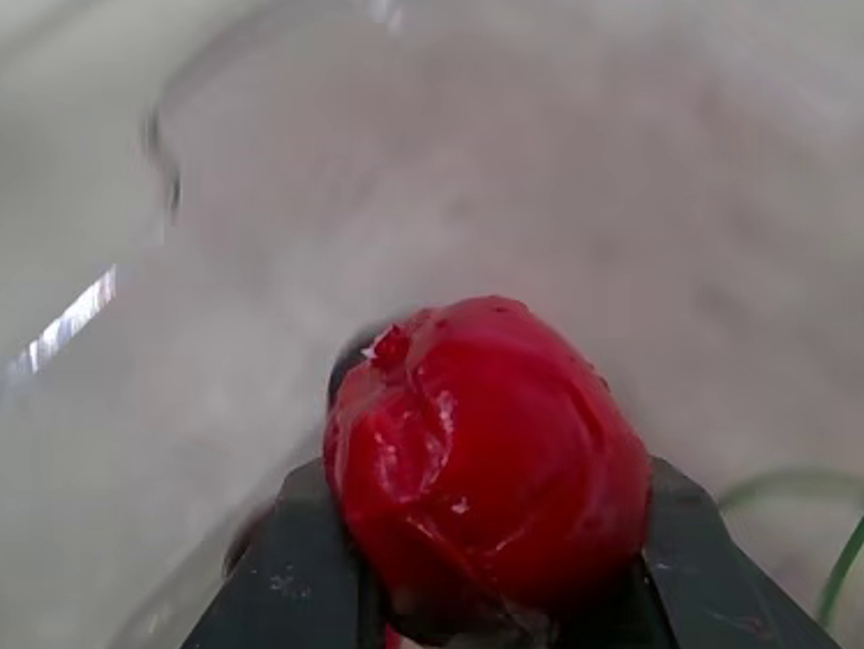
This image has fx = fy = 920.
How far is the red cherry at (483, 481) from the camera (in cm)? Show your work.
Real size ≈ 2.4 cm
Edges: (356, 540), (623, 418)
Size in pixels = √((623 - 356)² + (540 - 418)²) = 294 px
Depth = focal length × real size / size in pixels = 920 × 2.4 / 294 = 7.5 cm
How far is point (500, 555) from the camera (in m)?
0.068
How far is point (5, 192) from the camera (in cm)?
21.0
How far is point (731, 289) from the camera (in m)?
0.157
